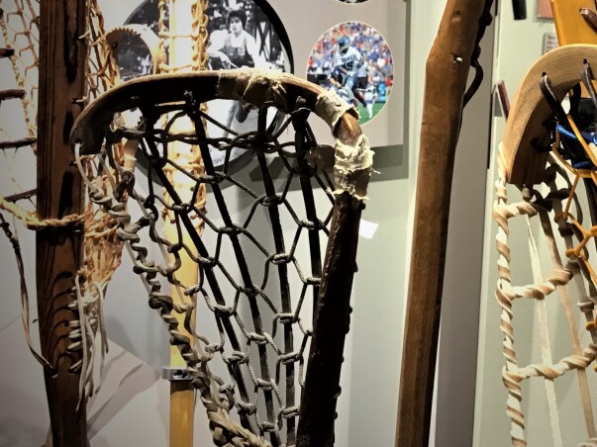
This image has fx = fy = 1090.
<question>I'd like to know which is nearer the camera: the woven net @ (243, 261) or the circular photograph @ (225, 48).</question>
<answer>woven net</answer>
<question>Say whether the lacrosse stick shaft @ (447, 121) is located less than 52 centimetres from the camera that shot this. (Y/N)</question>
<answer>N.</answer>
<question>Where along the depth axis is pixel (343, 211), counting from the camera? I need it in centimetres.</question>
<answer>87.3</answer>
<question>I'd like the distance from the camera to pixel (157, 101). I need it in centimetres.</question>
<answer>90.9</answer>
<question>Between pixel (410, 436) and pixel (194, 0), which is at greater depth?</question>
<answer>pixel (194, 0)</answer>
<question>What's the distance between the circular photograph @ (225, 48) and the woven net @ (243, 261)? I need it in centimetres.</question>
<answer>45.4</answer>
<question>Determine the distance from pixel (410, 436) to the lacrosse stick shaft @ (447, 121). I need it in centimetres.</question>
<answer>30.9</answer>
